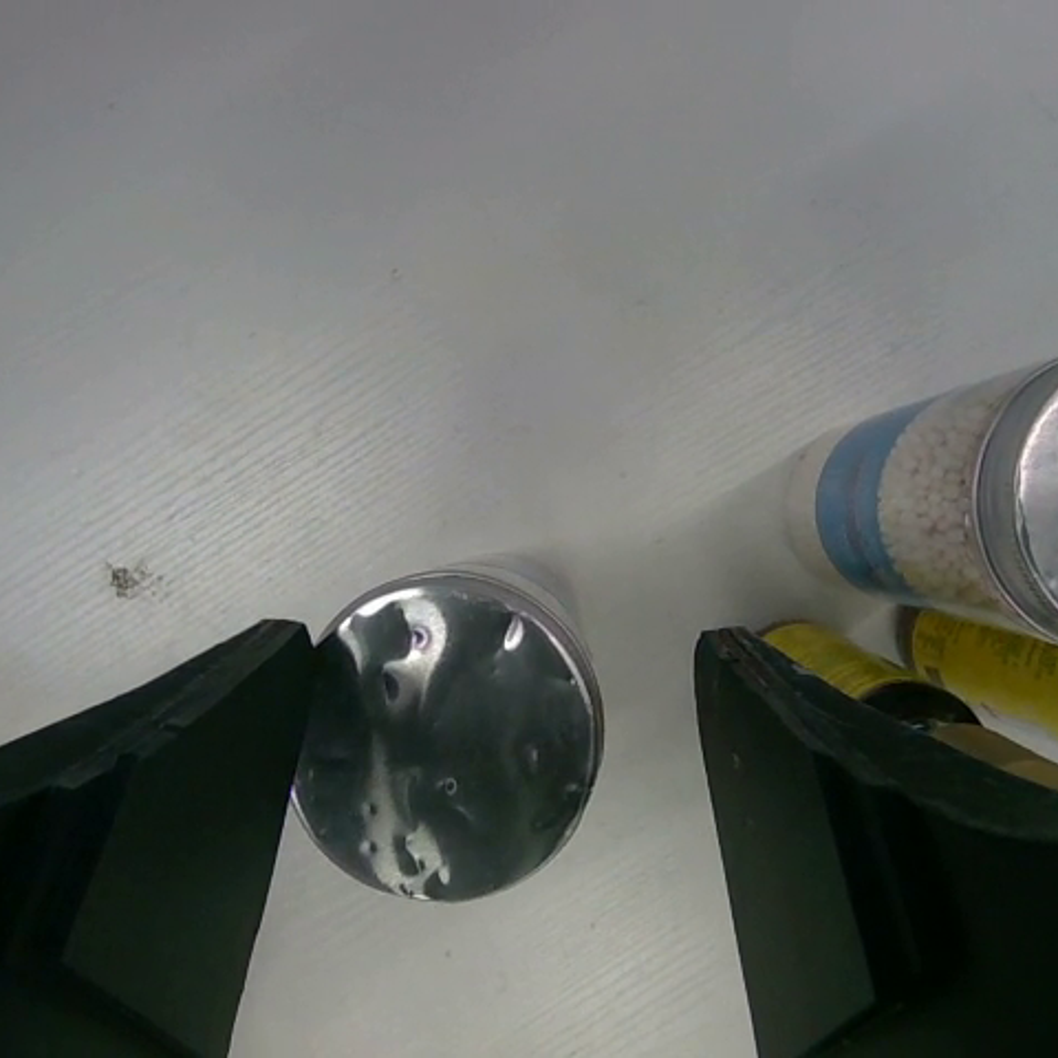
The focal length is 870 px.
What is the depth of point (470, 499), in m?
0.29
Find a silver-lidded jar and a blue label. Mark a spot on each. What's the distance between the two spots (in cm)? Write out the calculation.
Silver-lidded jar: pixel (455, 732), depth ≈ 14.3 cm
Blue label: pixel (845, 497), depth ≈ 22.6 cm
Gap in the image plane ≈ 10.5 cm
Depth gap = 22.6 - 14.3 = 8.3 cm
Total distance = √(gap in the image plane² + depth gap²) = √(10.5² + 8.3²) = 13.4 cm
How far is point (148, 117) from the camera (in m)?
0.29
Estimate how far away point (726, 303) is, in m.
0.29
